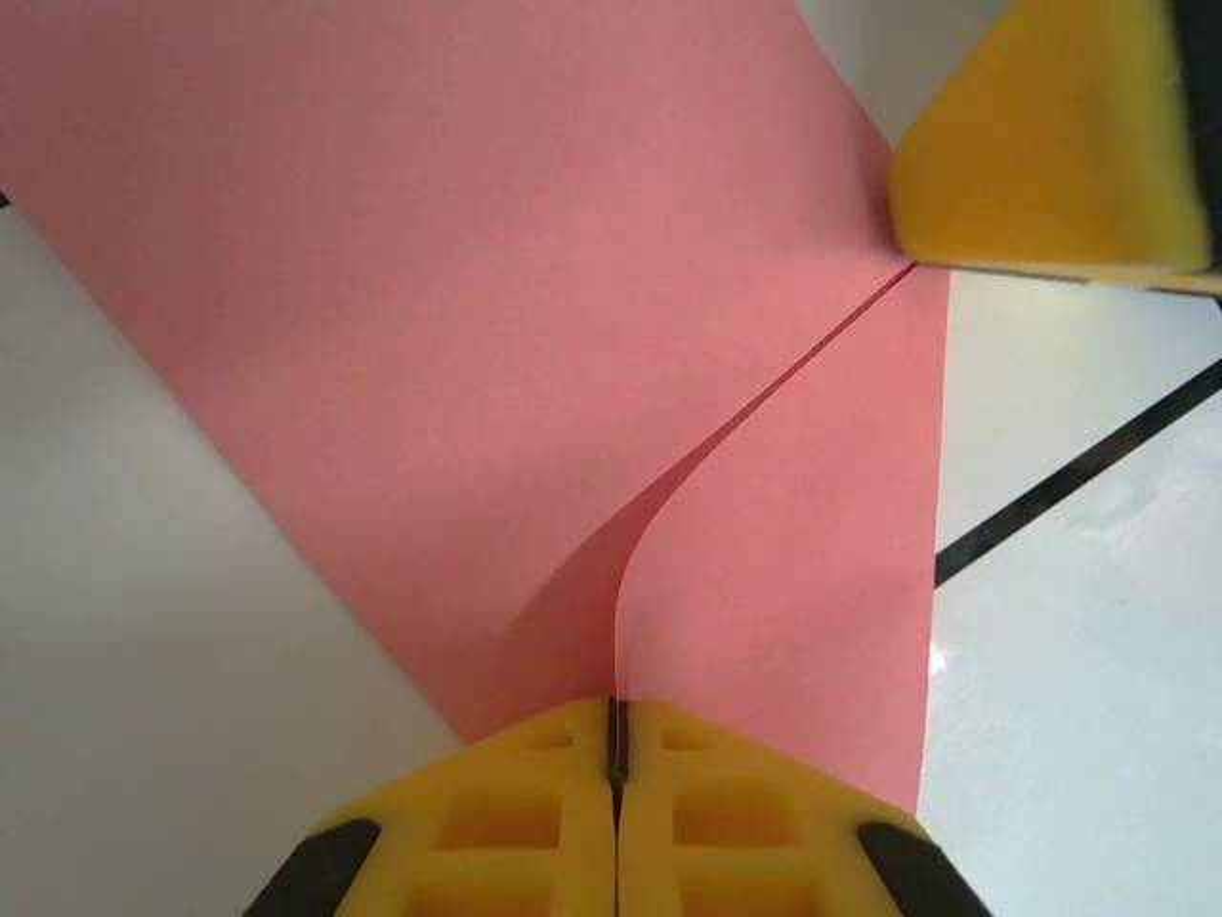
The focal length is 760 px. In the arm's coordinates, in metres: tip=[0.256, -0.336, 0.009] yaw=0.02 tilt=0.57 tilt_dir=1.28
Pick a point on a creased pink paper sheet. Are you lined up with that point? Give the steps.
Creased pink paper sheet: at (455, 258)
Spot straight below the gripper: (613, 730)
Gap right in the picture ~ -0.021 m
Gap up in the picture ~ 0.060 m
Picture right, in the arm's axes = (cos(yaw), sin(yaw)) = (cos(0.02), sin(0.02)) = (1.000, 0.020)
Picture up, in the arm's axes = (-sin(yaw), cos(yaw)) = (-0.020, 1.000)
Move = gap right * picture right + gap up * picture up = -0.021 * (1.000, 0.020) + 0.060 * (-0.020, 1.000) = (-0.022, 0.060) m
Target = tip + move = (0.256, -0.336) + (-0.022, 0.060) = (0.234, -0.276) m
Length of the move = sqrt((-0.022)**2 + 0.060**2) = 0.064 m
Lined up (within 0.02 m)? 0.064 >= 0.02, so no
